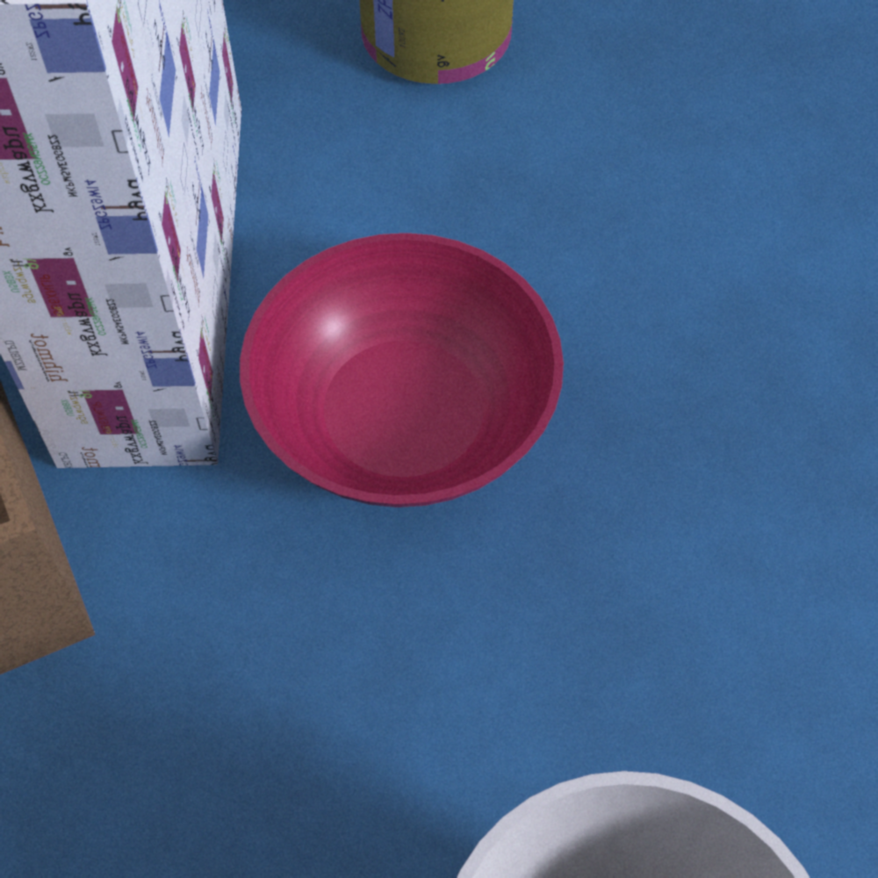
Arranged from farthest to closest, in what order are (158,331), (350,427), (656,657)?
(350,427) > (656,657) > (158,331)

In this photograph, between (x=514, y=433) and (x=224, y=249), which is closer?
(x=514, y=433)

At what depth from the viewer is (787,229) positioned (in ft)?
1.694

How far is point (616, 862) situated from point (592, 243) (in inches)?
9.53

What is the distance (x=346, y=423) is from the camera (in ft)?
1.537

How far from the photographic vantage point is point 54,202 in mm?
346

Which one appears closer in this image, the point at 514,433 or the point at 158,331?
the point at 158,331

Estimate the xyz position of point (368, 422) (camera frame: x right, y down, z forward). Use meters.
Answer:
(-0.024, -0.006, 0.469)

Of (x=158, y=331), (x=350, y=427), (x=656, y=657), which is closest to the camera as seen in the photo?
(x=158, y=331)

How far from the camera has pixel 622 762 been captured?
1.356 ft

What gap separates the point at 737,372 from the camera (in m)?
0.484

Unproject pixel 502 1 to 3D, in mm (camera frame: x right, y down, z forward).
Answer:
(24, -168, 527)

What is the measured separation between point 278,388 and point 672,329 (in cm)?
14.3

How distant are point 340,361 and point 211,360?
0.049 meters

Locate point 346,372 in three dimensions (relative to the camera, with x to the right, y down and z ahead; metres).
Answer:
(-0.032, -0.023, 0.479)

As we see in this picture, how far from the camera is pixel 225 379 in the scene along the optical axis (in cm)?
48.2

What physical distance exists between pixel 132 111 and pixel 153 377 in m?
0.102

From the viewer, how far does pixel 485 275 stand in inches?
18.55

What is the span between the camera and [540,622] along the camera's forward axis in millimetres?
436

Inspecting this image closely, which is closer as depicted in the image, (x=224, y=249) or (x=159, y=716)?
(x=159, y=716)

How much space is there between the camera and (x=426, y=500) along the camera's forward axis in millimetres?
421

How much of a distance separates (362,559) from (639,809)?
5.83 inches

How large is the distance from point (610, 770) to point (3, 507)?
0.704ft
